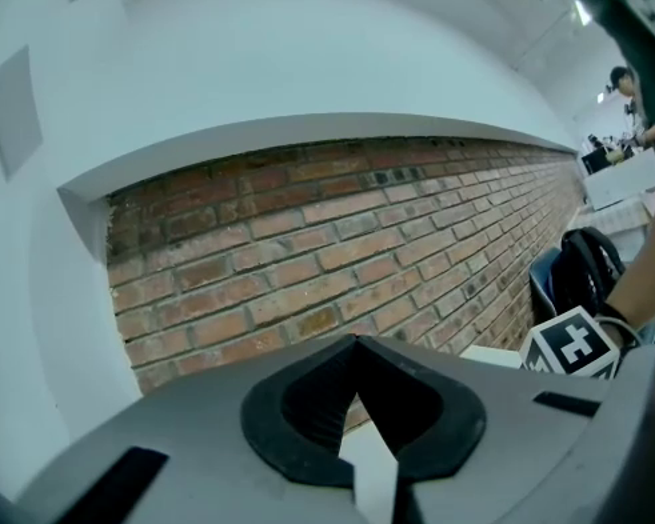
Input: what is distance of the spot at column 526, row 232 to the camera
No need to be exact.
Output: 0.66 m.
Input: what is distance of the spot at column 259, row 275 to the camera
No need to be exact.
Output: 0.41 m.
Input: what is distance of the spot at column 362, row 180 to the camera
No need to be exact.
Output: 0.50 m.
Input: what is distance of the spot at column 259, row 302 to the camera
No need to be exact.
Output: 0.40 m.
